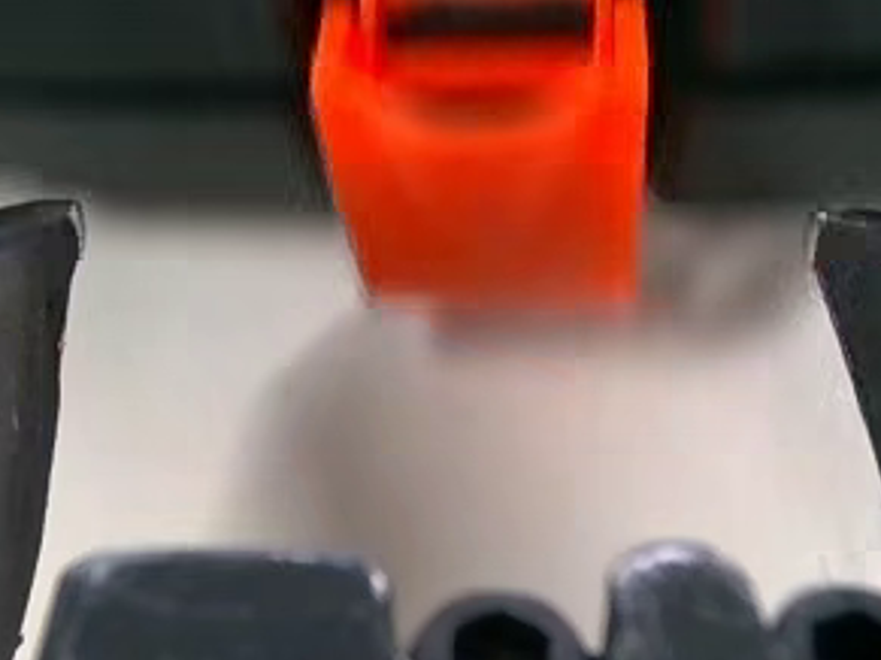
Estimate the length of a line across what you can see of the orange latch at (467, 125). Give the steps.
Actual span ≈ 2.6 cm
Endpoints: (316, 125), (646, 125)
Span in the image = 646 − 316 = 330 px
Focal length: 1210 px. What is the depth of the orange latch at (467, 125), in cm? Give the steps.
Depth = focal length × actual span / span in the image = 1210 × 2.6 / 330 = 9.5 cm
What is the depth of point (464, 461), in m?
0.12
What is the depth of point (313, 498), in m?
0.12
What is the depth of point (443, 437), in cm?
12.2
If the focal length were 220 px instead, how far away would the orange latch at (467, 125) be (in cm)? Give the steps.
Depth = focal length × actual span / span in the image = 220 × 2.6 / 330 = 1.7 cm
